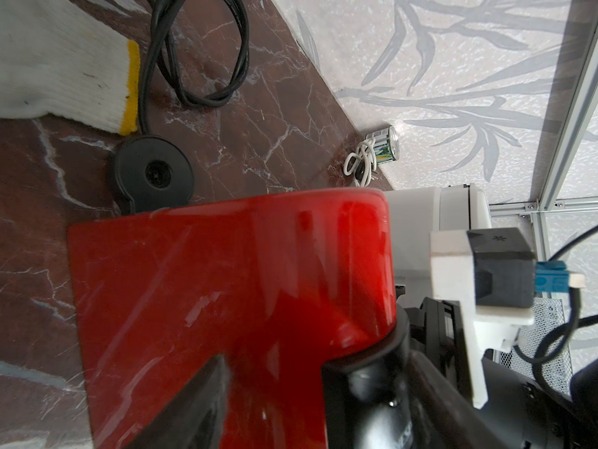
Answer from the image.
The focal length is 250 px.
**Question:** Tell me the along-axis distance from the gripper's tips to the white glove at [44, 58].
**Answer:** 4.8 inches

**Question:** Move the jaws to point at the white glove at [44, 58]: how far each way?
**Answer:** left by 6.7 inches and up by 4.1 inches

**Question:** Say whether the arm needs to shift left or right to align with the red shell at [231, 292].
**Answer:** left

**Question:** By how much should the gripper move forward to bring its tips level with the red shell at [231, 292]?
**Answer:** 0.5 inches

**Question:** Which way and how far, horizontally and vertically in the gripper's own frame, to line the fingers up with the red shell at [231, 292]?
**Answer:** left by 1.3 inches and up by 0.9 inches

